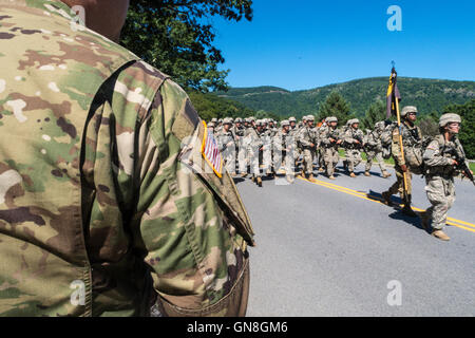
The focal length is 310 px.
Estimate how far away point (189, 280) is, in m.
1.51
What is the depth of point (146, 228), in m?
1.48
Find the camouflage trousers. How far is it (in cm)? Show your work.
Position in the image: (439, 200)
Edges: (438, 229), (439, 176)
Apparent size = sqrt((439 - 438)^2 + (229 - 176)^2) = 53 px
Actual size: about 74.8 cm
Depth = focal length * actual size / apparent size = 310 * 74.8 / 53 = 437.5 cm
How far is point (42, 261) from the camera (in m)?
1.42
